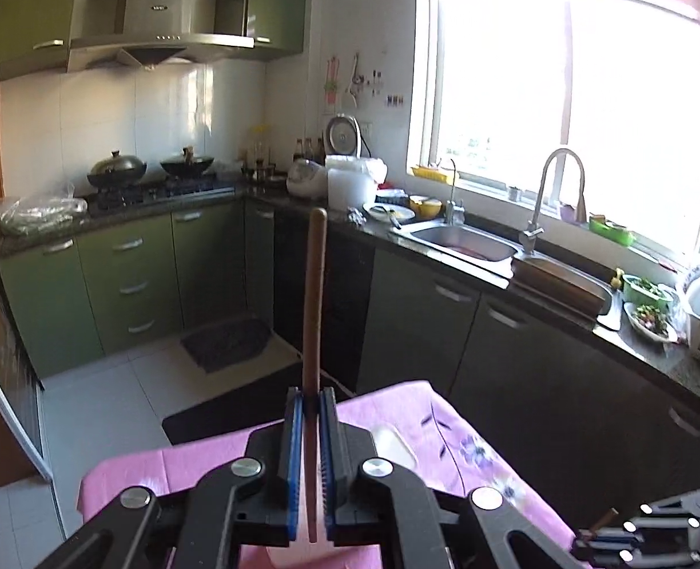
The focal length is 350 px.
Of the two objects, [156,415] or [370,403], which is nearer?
[370,403]

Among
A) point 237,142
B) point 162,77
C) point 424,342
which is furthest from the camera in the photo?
point 237,142

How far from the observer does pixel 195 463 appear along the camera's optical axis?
40.1 cm

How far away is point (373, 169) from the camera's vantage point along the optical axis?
4.493ft

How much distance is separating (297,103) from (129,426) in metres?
1.970

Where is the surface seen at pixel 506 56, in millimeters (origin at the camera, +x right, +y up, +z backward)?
(736, 1028, -1229)

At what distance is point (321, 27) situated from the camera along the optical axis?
5.551 feet

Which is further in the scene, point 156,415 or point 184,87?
point 184,87

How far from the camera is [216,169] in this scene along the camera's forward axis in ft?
6.698

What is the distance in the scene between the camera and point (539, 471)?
865mm

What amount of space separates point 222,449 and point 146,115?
6.392ft

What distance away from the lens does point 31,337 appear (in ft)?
3.631

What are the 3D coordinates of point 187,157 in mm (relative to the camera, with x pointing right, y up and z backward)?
(-759, 631, -1490)

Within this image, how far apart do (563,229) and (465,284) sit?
23.96 inches

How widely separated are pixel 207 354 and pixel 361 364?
83.5 centimetres

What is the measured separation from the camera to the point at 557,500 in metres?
0.816

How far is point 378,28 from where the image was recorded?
1.479m

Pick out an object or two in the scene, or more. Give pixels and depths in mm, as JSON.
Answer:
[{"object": "brown wooden chopstick", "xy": [315, 304], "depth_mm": 133}, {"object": "sink", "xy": [467, 238], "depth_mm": 1335}]
